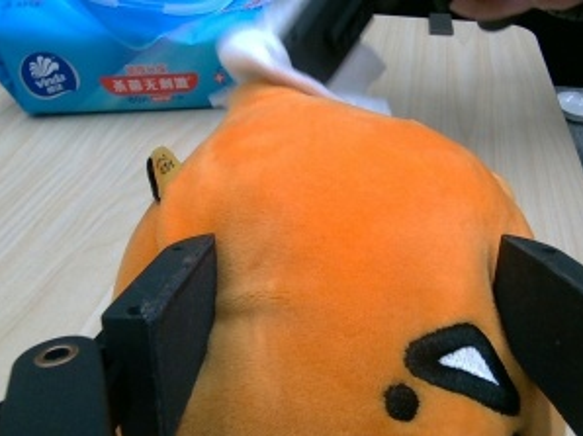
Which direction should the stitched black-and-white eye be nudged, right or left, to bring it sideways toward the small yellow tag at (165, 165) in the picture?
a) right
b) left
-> b
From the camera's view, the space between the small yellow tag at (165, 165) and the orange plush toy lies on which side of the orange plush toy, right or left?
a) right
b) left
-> b
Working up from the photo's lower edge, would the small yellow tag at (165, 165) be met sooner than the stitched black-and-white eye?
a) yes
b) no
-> b
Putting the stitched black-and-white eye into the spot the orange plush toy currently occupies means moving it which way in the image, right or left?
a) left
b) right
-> a
